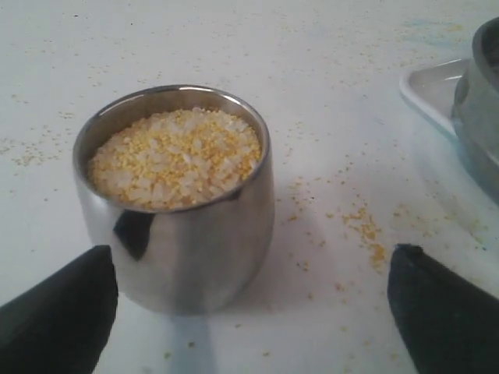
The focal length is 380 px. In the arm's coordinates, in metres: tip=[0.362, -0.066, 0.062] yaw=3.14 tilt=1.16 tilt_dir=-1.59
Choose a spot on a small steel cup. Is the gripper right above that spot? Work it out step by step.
Small steel cup: pixel (184, 261)
Where the gripper would land: (244, 344)
Error right in the image ~ -0.022 m
Error up in the image ~ 0.007 m
Image right, in the arm's axes = (cos(yaw), sin(yaw)) = (cos(3.14), sin(3.14)) = (-1.000, 0.002)
Image up, in the arm's axes = (-sin(yaw), cos(yaw)) = (-0.002, -1.000)
Move = error right * image right + error up * image up = -0.022 * (-1.000, 0.002) + 0.007 * (-0.002, -1.000) = (0.022, -0.007) m
New position = tip + move = (0.362, -0.066) + (0.022, -0.007) = (0.384, -0.073) m
Length of the move = sqrt(0.022**2 + (-0.007)**2) = 0.023 m
Lined up (within 0.02 m)? 0.023 >= 0.02, so no
